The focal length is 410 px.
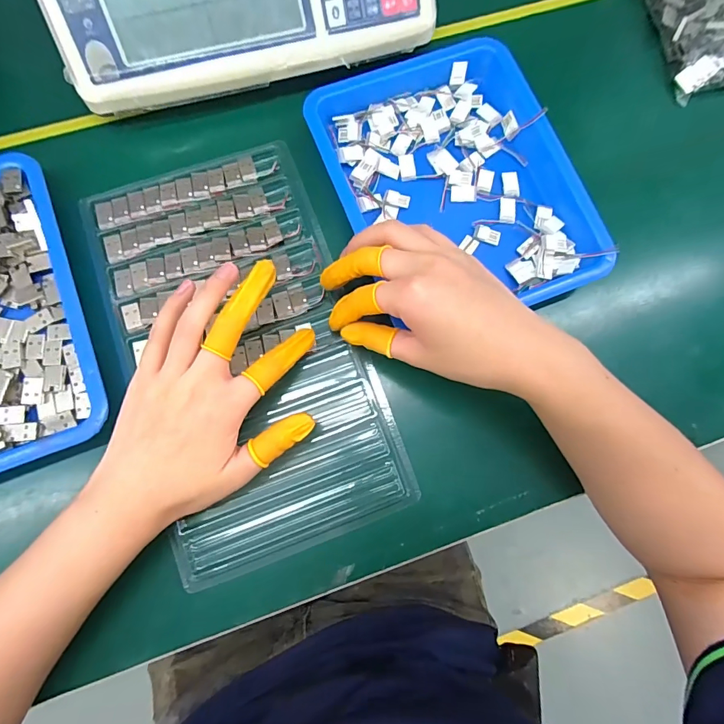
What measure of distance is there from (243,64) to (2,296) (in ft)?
0.800

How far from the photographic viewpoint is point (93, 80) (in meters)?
0.298

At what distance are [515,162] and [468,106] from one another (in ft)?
0.200

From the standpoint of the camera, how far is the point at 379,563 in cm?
28.1

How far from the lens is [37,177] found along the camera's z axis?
297 millimetres

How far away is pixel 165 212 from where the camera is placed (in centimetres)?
31.4

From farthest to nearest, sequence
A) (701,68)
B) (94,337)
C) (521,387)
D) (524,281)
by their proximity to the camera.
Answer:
(701,68), (524,281), (94,337), (521,387)

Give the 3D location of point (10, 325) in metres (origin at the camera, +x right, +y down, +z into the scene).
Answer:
(-0.249, -0.026, 0.293)

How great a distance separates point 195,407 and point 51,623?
13.9 centimetres

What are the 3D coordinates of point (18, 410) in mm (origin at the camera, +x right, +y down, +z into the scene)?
(-233, 33, 280)

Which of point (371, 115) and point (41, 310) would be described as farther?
point (371, 115)

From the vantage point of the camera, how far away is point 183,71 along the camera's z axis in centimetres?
30.7

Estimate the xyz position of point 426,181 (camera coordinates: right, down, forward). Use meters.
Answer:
(0.051, -0.143, 0.329)

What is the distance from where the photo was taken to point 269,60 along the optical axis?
313 millimetres

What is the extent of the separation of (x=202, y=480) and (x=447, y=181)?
0.920ft

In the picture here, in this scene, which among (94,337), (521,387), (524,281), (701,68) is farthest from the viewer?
(701,68)

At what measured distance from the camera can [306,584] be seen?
27.5 centimetres

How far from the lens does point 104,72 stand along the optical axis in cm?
29.8

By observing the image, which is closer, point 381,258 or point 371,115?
point 381,258

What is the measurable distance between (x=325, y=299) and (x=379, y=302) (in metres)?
0.078

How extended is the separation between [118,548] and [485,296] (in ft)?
0.826

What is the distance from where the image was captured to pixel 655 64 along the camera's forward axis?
388 mm

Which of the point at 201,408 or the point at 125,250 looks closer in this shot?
the point at 201,408
